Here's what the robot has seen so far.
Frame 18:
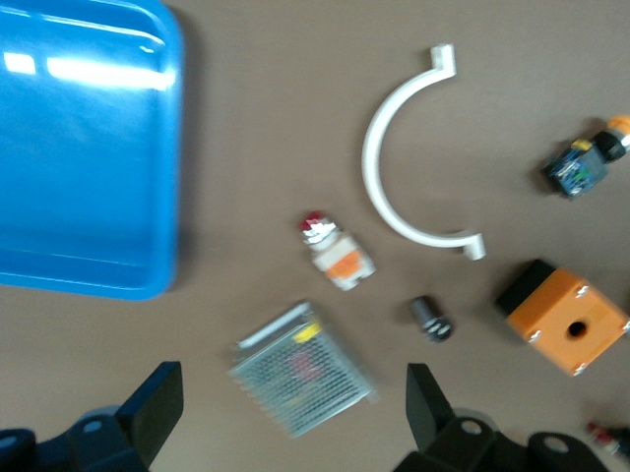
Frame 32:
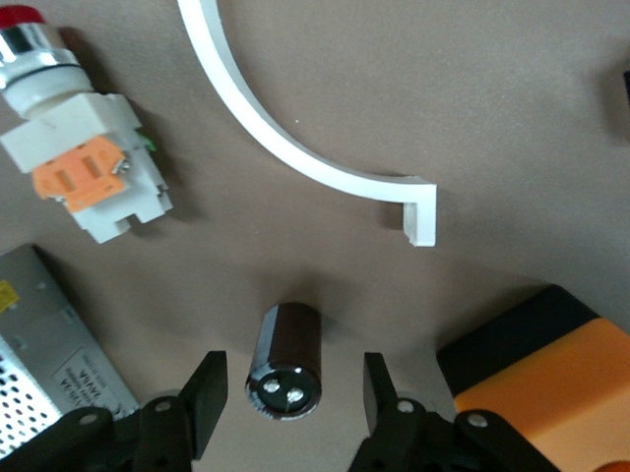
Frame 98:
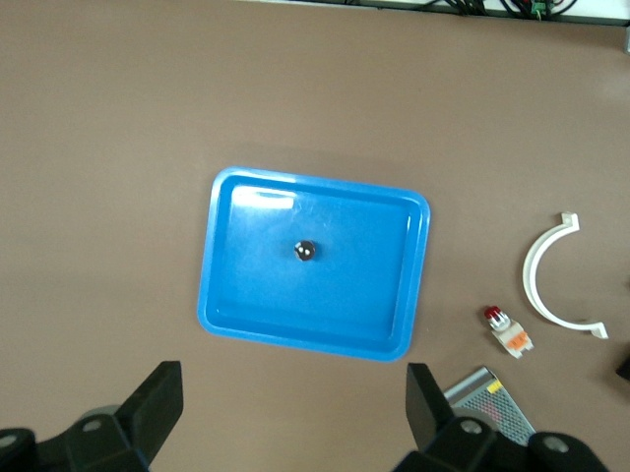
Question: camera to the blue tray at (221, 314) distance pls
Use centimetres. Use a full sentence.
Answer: Along the camera's viewing axis, the blue tray at (221, 314) is 62.2 cm out.

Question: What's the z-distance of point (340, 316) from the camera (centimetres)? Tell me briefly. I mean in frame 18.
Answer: Point (340, 316) is at a depth of 41.4 cm.

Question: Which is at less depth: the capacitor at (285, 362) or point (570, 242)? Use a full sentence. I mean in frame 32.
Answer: Between the capacitor at (285, 362) and point (570, 242), the one that comes first in depth is the capacitor at (285, 362).

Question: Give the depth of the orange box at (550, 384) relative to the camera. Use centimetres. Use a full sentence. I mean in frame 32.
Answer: The range from the camera to the orange box at (550, 384) is 14.7 cm.

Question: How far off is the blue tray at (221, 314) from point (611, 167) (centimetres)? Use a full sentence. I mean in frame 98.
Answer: distance from point (611, 167) to the blue tray at (221, 314) is roughly 65.6 cm

